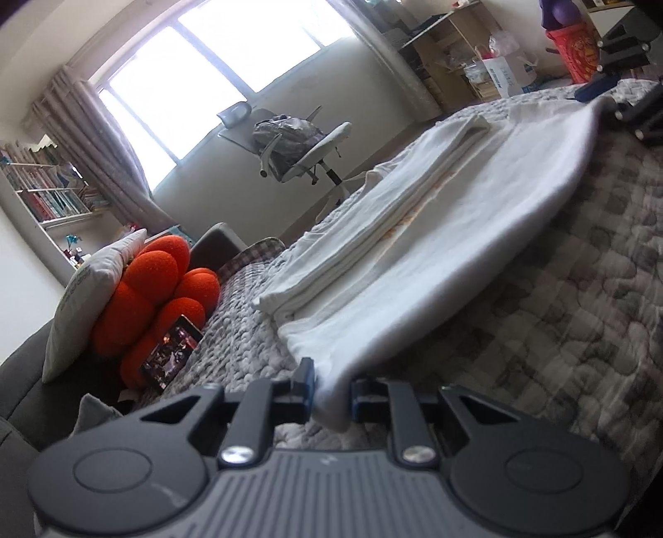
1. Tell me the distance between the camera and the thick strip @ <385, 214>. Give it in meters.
The z-distance from the camera to the thick strip @ <385, 214> is 0.302 m.
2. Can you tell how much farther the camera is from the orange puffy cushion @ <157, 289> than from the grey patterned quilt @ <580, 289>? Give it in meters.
Subtracting the depth of the grey patterned quilt @ <580, 289> from that of the orange puffy cushion @ <157, 289> gives 0.490 m.
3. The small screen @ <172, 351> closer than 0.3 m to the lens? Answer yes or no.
No
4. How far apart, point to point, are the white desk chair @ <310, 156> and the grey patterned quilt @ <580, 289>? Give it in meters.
Going straight from the white desk chair @ <310, 156> to the grey patterned quilt @ <580, 289> covers 1.718 m.
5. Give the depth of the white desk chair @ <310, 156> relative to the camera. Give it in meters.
Judging by eye, the white desk chair @ <310, 156> is 1.640 m from the camera.
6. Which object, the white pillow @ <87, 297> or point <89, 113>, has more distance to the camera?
Of the pair the white pillow @ <87, 297> and point <89, 113>, the one farther out is point <89, 113>.
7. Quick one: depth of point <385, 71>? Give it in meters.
From the lens, point <385, 71> is about 2.126 m away.
